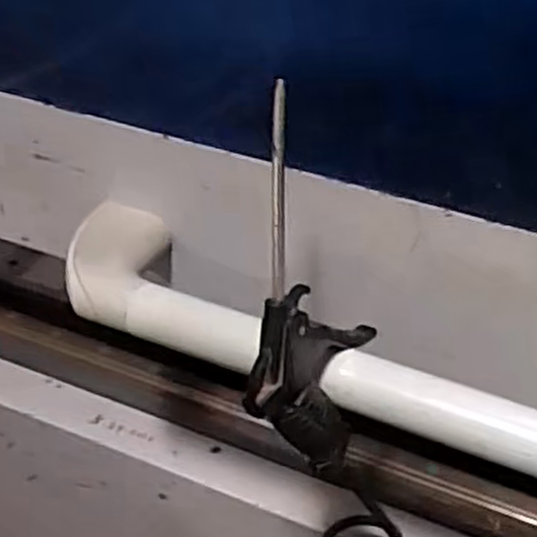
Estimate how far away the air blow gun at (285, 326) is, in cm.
40.1
